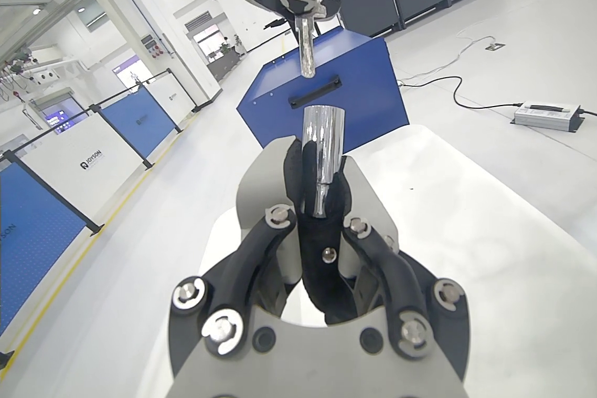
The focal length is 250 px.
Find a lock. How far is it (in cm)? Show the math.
Pixel: (323, 129)
Edge pixels: (320, 196), (324, 105)
Size in pixels = sqrt((324 - 320)^2 + (196 - 105)^2) = 91 px
True size ≈ 4.1 cm
Distance = focal length * true size / size in pixels = 250 * 4.1 / 91 = 11.3 cm
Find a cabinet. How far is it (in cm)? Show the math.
Pixel: (362, 90)
Edge pixels: (251, 131), (392, 66)
Size in pixels = sqrt((392 - 251)^2 + (131 - 66)^2) = 155 px
True size ≈ 40.3 cm
Distance = focal length * true size / size in pixels = 250 * 40.3 / 155 = 65.0 cm
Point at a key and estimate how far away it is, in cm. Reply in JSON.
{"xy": [306, 51], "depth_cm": 13.4}
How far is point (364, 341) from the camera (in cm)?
6.1
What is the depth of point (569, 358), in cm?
20.3
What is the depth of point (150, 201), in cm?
279.8
